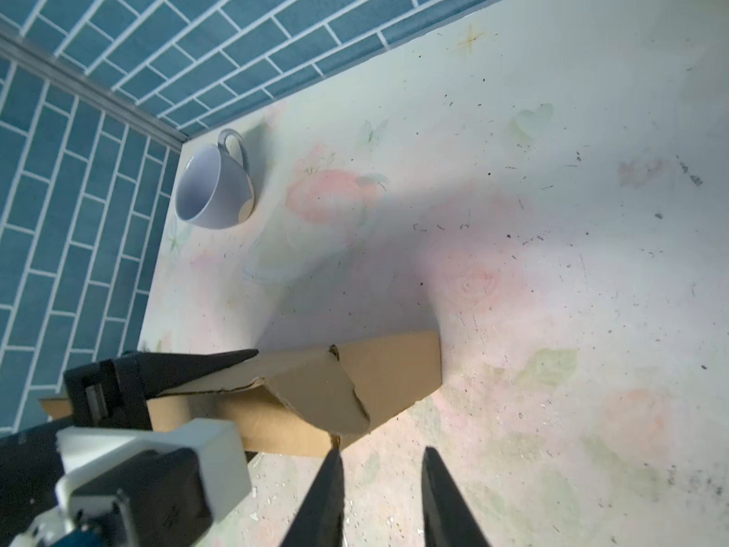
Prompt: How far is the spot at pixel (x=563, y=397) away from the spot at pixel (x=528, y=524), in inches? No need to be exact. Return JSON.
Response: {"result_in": 4}

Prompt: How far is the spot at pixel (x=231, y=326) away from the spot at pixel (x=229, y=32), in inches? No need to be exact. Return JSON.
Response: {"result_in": 17}

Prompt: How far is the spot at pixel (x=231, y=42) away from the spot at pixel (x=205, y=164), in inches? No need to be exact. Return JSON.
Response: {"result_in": 7}

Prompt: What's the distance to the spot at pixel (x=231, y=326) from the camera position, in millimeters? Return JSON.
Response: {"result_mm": 497}

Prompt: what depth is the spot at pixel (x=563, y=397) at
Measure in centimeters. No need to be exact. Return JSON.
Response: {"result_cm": 24}

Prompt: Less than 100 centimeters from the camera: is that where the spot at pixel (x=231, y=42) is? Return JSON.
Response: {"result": true}

